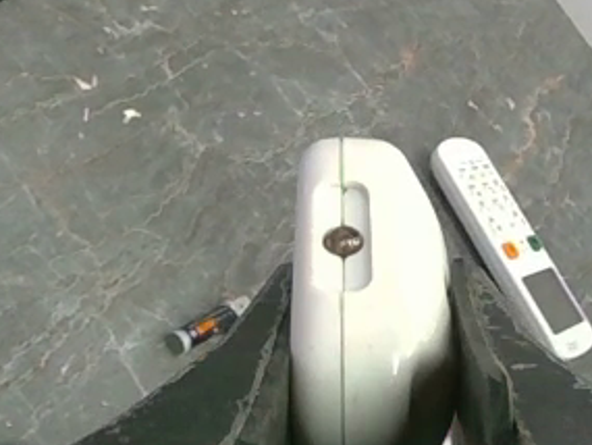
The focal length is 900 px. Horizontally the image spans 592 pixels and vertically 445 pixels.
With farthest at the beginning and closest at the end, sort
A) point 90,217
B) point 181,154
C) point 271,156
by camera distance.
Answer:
point 271,156, point 181,154, point 90,217

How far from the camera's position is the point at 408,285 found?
0.109m

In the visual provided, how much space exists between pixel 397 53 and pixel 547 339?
219 millimetres

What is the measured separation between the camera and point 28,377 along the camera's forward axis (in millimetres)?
334

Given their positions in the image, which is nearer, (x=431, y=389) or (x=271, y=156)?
(x=431, y=389)

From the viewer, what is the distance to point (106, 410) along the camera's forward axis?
343 mm

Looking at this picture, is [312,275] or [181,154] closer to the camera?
[312,275]

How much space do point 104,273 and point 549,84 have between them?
1.446 feet

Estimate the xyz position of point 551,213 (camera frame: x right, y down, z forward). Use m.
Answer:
(0.173, -0.006, 0.590)

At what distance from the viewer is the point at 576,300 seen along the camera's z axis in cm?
51.5

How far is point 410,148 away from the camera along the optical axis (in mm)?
538

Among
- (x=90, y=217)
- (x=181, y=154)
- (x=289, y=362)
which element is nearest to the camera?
(x=289, y=362)

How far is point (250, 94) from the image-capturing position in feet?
1.585

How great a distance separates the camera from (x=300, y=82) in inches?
20.25

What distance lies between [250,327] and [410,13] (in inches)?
21.34

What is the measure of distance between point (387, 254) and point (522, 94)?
57.8 cm

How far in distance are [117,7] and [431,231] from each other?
379 mm

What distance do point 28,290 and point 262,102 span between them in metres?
0.180

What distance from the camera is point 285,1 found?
54.9 cm

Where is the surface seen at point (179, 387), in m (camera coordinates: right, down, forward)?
(-0.012, 0.017, 0.098)

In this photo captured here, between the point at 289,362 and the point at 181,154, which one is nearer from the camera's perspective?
the point at 289,362

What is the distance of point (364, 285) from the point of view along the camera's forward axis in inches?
4.30

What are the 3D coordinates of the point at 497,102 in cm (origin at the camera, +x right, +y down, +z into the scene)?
(14.5, -8.6, 62.8)
